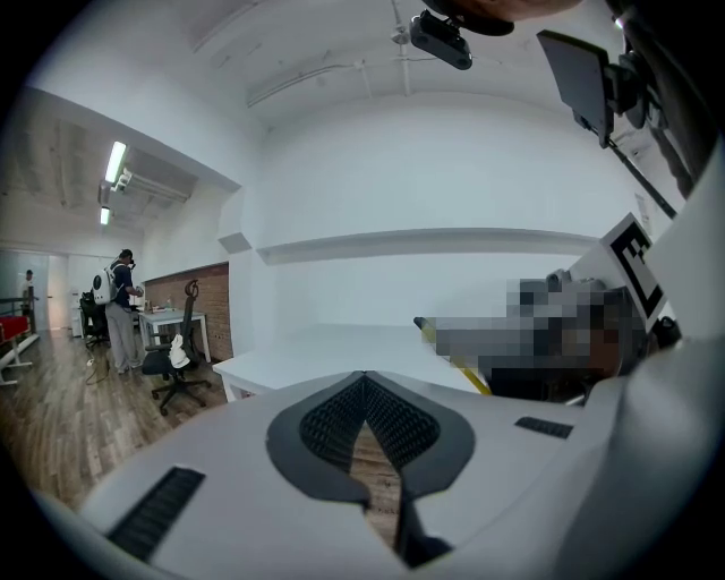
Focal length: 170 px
Tell me how far into the scene the spot at pixel [253, 283] sits, measured from the camera. In feet, please. Answer in JSON.
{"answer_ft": 4.8}
At which pixel can you see any table, and how far away, in feet? Answer in JSON.
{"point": [329, 350], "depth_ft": 2.7}
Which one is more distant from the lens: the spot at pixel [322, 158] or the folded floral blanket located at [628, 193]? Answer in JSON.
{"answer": null}
